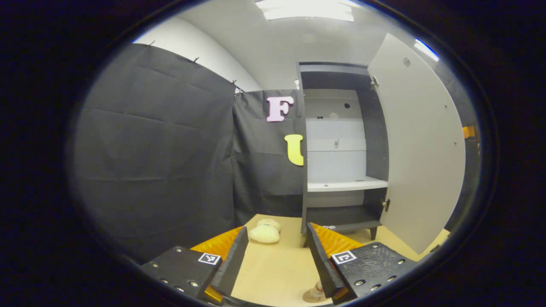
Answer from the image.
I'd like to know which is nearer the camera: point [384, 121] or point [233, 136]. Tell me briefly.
Looks like point [384, 121].
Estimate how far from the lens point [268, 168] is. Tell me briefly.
About 50.7 inches from the camera.
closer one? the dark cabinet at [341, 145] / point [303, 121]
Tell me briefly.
Point [303, 121] is closer.
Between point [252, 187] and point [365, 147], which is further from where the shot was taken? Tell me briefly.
Point [252, 187] is more distant.
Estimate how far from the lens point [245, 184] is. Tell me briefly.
Looks like 51.8 inches.
